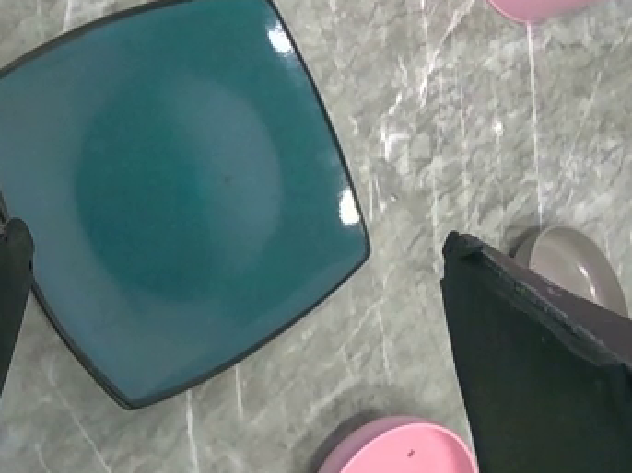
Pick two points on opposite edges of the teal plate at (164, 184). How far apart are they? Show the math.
Physical size ≈ 18.6 cm
Edge pixels: (101, 19), (246, 354)
Size in the image = √((246 - 101)² + (354 - 19)²) = 365 px
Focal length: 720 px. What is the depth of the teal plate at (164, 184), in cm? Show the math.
Distance = focal length × physical size / size in the image = 720 × 18.6 / 365 = 36.7 cm
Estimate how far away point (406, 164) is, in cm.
47.0
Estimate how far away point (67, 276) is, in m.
0.336
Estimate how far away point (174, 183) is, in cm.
37.2
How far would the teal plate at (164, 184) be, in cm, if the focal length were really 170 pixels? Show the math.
Distance = focal length × physical size / size in the image = 170 × 18.6 / 365 = 8.7 cm
